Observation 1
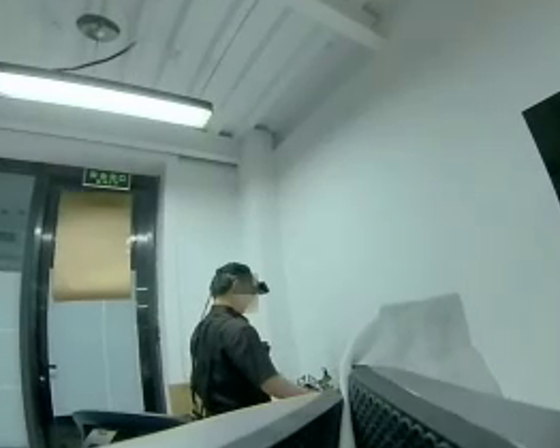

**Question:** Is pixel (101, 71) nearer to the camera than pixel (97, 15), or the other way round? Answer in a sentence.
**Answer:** Pixel (97, 15) sits closer.

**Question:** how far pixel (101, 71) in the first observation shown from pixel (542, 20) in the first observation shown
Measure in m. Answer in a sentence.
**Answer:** That's roughly 2.43 m.

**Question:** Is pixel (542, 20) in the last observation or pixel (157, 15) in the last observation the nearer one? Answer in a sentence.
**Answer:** Pixel (542, 20) in the last observation is in front.

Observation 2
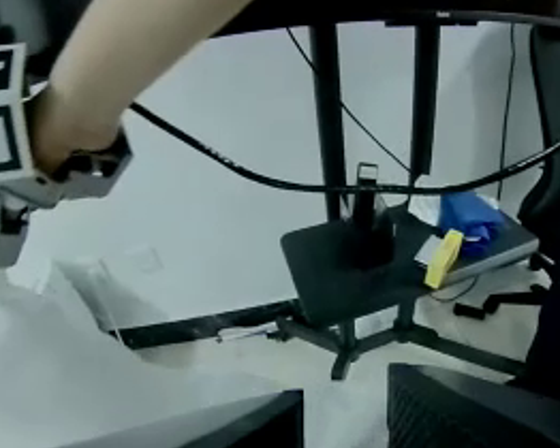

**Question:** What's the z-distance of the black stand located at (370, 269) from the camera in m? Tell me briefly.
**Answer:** Somewhere near 0.53 m.

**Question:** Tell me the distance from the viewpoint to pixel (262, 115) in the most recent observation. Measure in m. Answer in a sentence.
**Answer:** It's roughly 0.83 m from the lens.

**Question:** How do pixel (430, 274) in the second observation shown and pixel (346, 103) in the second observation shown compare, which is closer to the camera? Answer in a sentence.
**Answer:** Pixel (430, 274) in the second observation shown is in front.

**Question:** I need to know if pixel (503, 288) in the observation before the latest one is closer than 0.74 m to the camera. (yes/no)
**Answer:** No.

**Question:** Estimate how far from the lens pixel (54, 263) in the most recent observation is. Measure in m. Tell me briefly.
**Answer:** Approximately 0.91 m.

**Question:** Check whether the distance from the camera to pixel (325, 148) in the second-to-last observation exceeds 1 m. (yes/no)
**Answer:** Yes.

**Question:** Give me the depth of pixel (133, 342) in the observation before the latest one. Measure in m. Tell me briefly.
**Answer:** Estimated at 2.31 m.

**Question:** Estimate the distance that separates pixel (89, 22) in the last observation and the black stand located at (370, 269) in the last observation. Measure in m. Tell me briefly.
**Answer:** 0.50 m

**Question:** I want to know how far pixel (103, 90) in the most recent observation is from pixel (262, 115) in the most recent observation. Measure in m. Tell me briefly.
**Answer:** roughly 0.65 m

